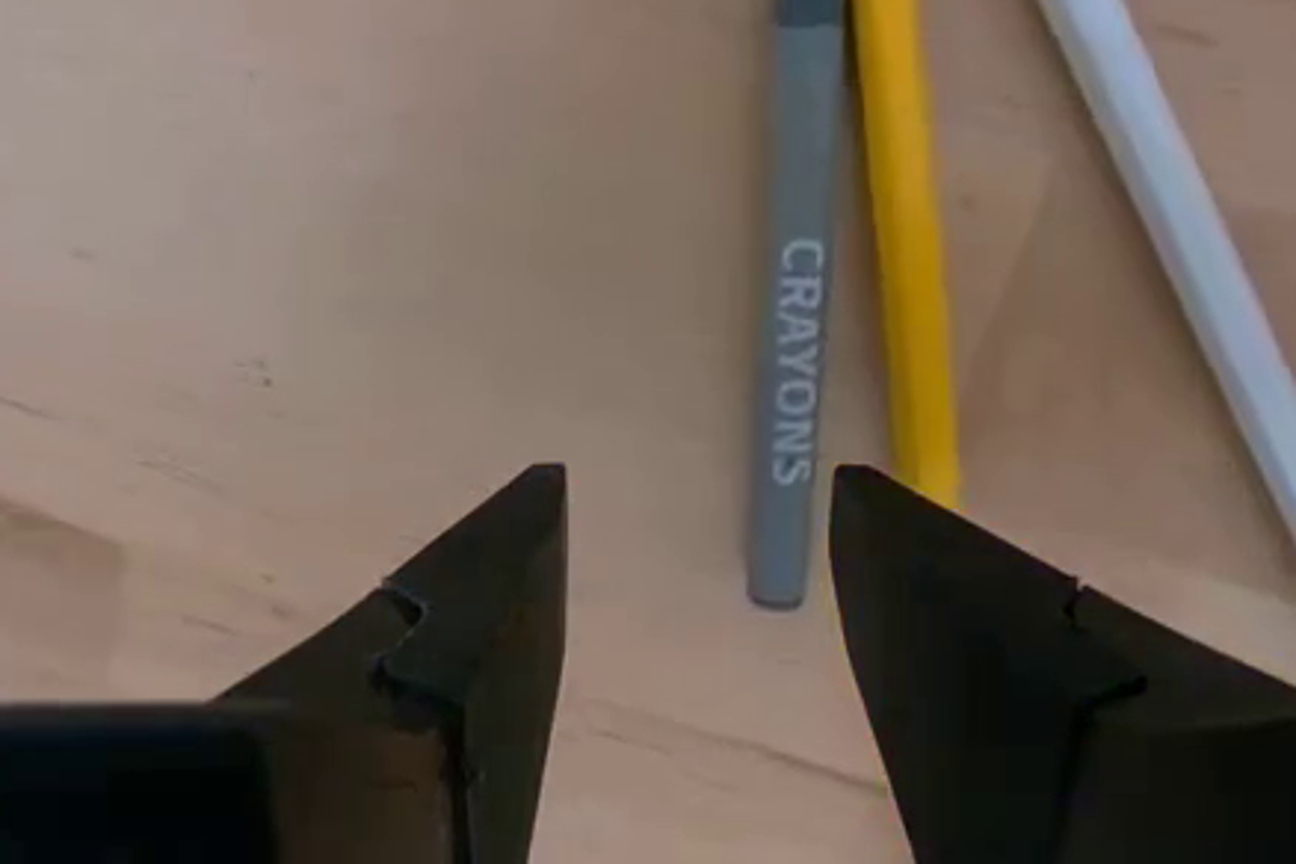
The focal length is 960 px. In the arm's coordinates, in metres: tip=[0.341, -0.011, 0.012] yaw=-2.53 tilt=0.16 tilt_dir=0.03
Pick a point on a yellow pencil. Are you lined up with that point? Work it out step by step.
Yellow pencil: at (892, 152)
Where the gripper would land: (719, 436)
Error right in the picture ≈ 0.020 m
Error up in the picture ≈ 0.037 m
Picture right, in the arm's axes = (cos(yaw), sin(yaw)) = (cos(-2.53), sin(-2.53)) = (-0.819, -0.574)
Picture up, in the arm's axes = (-sin(yaw), cos(yaw)) = (0.574, -0.819)
Move = error right × picture right + error up × picture up = 0.020 × (-0.819, -0.574) + 0.037 × (0.574, -0.819) = (0.005, -0.042) m
Goal = tip + move = (0.341, -0.011) + (0.005, -0.042) = (0.346, -0.053) m
Distance to move = √(0.005² + (-0.042)²) = 0.042 m
Lined up (within 0.02 m)? 0.042 ≥ 0.02, so no
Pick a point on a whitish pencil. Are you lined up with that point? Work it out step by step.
Whitish pencil: at (1193, 264)
Where the gripper would land: (719, 436)
Error right in the picture ≈ 0.055 m
Error up in the picture ≈ 0.025 m
Picture right, in the arm's axes = (cos(yaw), sin(yaw)) = (cos(-2.53), sin(-2.53)) = (-0.819, -0.574)
Picture up, in the arm's axes = (-sin(yaw), cos(yaw)) = (0.574, -0.819)
Move = error right × picture right + error up × picture up = 0.055 × (-0.819, -0.574) + 0.025 × (0.574, -0.819) = (-0.031, -0.052) m
Goal = tip + move = (0.341, -0.011) + (-0.031, -0.052) = (0.310, -0.063) m
Distance to move = √((-0.031)² + (-0.052)²) = 0.061 m
Lined up (within 0.02 m)? 0.061 ≥ 0.02, so no
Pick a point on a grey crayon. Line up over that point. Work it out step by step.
Grey crayon: at (791, 270)
Where the gripper would land: (719, 436)
Error right in the picture ≈ 0.008 m
Error up in the picture ≈ 0.022 m
Picture right, in the arm's axes = (cos(yaw), sin(yaw)) = (cos(-2.53), sin(-2.53)) = (-0.819, -0.574)
Picture up, in the arm's axes = (-sin(yaw), cos(yaw)) = (0.574, -0.819)
Move = error right × picture right + error up × picture up = 0.008 × (-0.819, -0.574) + 0.022 × (0.574, -0.819) = (0.006, -0.023) m
Goal = tip + move = (0.341, -0.011) + (0.006, -0.023) = (0.347, -0.034) m
Distance to move = √(0.006² + (-0.023)²) = 0.024 m
Lined up before the move (within 0.02 m)? 0.024 ≥ 0.02, so no
